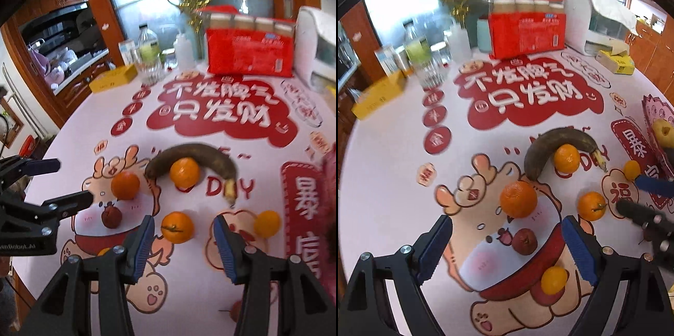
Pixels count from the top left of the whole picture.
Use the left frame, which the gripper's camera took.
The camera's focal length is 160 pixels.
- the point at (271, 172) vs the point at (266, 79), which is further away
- The point at (266, 79)
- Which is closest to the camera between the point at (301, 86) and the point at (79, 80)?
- The point at (301, 86)
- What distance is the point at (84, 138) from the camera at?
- Around 375 mm
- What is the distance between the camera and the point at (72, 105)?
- Around 1158 mm
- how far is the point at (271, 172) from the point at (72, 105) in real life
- Around 1518 mm
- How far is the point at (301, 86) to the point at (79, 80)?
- Around 1632 mm
